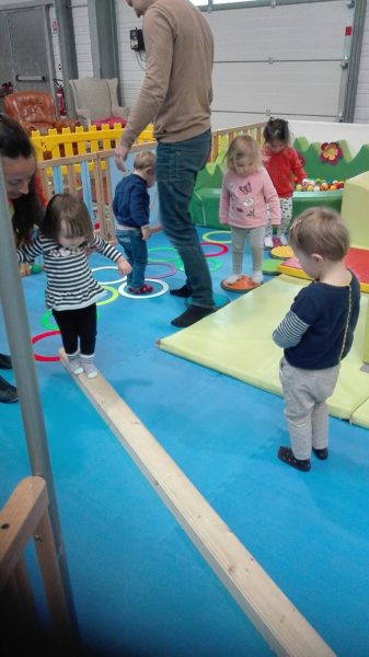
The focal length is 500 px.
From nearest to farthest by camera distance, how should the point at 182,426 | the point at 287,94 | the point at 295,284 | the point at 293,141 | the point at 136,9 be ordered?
1. the point at 182,426
2. the point at 136,9
3. the point at 295,284
4. the point at 293,141
5. the point at 287,94

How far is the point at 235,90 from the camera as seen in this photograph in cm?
898

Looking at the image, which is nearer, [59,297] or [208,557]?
[208,557]

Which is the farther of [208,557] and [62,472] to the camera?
[62,472]

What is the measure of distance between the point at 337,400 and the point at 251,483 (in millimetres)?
696

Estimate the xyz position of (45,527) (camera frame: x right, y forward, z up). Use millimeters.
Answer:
(-311, 1117, -444)

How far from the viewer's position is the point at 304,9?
25.0ft

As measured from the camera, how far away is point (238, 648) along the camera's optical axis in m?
1.57

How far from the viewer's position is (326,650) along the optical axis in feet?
4.83

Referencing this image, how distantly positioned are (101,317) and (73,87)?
8065 mm

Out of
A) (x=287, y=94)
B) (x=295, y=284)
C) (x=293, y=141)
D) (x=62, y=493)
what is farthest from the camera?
(x=287, y=94)

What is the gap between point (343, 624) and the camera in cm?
162

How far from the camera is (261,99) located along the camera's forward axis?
8.66 m

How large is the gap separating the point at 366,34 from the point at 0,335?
685 centimetres

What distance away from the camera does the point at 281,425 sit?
2.54 metres

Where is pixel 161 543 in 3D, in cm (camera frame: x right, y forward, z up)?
(-9, 192, -82)

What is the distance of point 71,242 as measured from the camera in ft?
8.18

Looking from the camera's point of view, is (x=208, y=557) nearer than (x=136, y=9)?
Yes

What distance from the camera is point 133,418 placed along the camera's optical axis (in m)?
2.50

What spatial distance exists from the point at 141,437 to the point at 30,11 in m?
12.8

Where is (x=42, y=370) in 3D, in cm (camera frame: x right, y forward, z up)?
(-87, 306, -26)

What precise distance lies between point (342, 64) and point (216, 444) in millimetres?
7046

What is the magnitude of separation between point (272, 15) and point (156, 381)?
758cm
